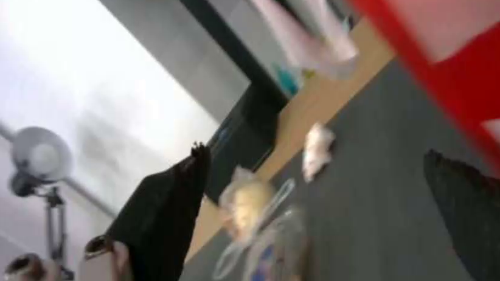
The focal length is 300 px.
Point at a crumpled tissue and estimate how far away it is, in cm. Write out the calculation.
Pixel: (318, 148)
Edge pixels: (302, 150), (331, 155)
Size in pixels = √((331 − 302)² + (155 − 150)²) = 29 px
True size ≈ 4.4 cm
Distance = focal length × true size ÷ size in pixels = 300 × 4.4 ÷ 29 = 45.5 cm
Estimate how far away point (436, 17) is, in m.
0.08
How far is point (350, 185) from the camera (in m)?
0.37
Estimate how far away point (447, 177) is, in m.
0.11
